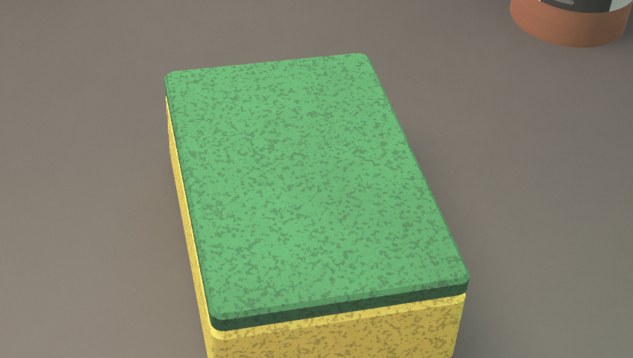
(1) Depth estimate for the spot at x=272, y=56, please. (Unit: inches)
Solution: around 13.6 inches
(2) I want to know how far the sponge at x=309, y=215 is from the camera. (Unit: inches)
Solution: around 9.4 inches
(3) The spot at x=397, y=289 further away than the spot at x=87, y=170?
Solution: no
